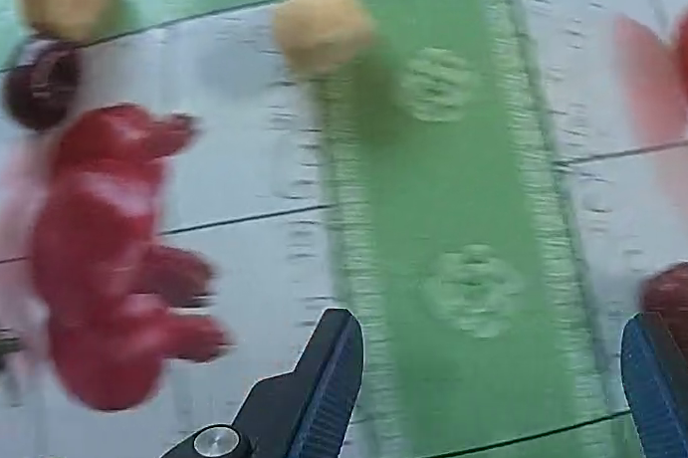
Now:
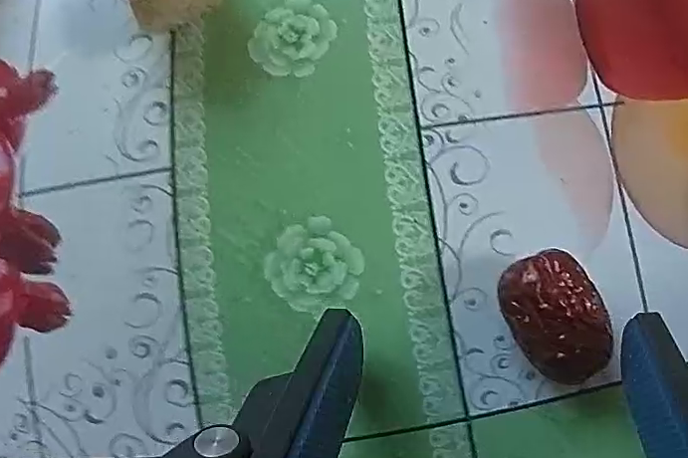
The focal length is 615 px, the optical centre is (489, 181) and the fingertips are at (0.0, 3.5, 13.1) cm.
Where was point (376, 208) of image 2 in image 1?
[523, 235]
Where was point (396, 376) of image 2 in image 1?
[549, 383]
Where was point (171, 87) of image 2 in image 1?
[323, 130]
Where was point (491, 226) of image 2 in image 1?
[624, 247]
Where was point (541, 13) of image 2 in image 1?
[647, 61]
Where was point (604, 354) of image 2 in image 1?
out of view
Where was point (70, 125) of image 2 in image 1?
[221, 166]
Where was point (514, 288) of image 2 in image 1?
[656, 297]
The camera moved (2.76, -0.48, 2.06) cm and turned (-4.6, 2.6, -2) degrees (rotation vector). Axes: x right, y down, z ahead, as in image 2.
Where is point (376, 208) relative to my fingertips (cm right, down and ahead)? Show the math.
Match in image 1: (523, 235)
Lens distortion: small
Corrected for the turn = (523, 235) rotated by (4.6, -2.6, 2) degrees = (494, 186)
Parallax in x = 494 - 376 = 118 px
Pixels from centre = 494 - 489 = 5 px
Depth = (focal length * move right - pixels from centre * move ahead) / parallax = (615 * 2.76 - 5 * 2.06) / 118 = (1697.4 - 10.3) / 118 = 1687.1 / 118 = 14.3 cm
Right of the camera = (x - centre x) * depth / focal length = (376 - 489) * 14.3 / 615 = -2.6 cm
Down from the camera = (y - centre y) * depth / focal length = (208 - 181) * 14.3 / 615 = 0.6 cm
From the fingertips = (right, down, depth) - fingertips = (-2.6, 0.6, 14.3) - (0.0, 3.5, 13.1) = (-2.6, -2.9, 1.2) cm
If I closed now, would that point be between the fingertips? no
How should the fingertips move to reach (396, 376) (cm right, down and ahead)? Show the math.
Match in image 1: (549, 383)
Lens distortion: small
Corrected for the turn = (549, 383) rotated by (4.6, -2.6, 2) degrees = (514, 330)
Parallax in x = 514 - 396 = 118 px
Pixels from centre = 514 - 489 = 25 px
Depth = (focal length * move right - pixels from centre * move ahead) / parallax = (615 * 2.76 - 25 * 2.06) / 118 = (1697.4 - 51.5) / 118 = 1645.9 / 118 = 13.9 cm
Right of the camera ~ -2.2 cm
Down from the camera ~ 4.6 cm
From the fingertips = (right, down, depth) - fingertips = (-2.2, 4.6, 13.9) - (0.0, 3.5, 13.1) = (-2.2, 1.1, 0.8) cm
If I closed now, would that point be between the fingertips? maybe
